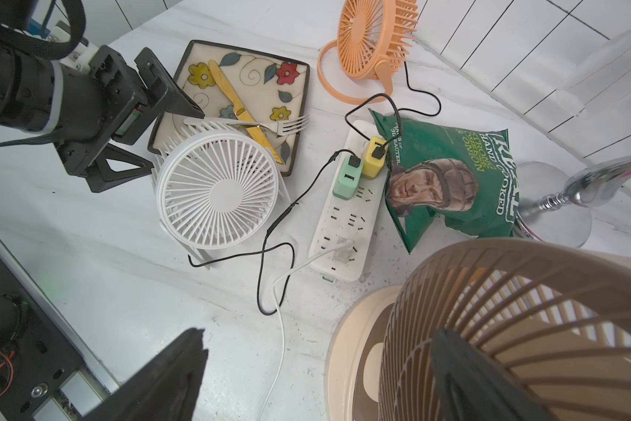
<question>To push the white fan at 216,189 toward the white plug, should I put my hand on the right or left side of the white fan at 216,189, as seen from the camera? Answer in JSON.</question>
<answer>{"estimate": "left"}</answer>
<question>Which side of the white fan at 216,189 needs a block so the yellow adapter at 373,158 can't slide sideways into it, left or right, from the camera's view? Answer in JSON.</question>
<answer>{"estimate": "right"}</answer>
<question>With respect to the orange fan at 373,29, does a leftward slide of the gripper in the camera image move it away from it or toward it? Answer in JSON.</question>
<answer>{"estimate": "away from it"}</answer>
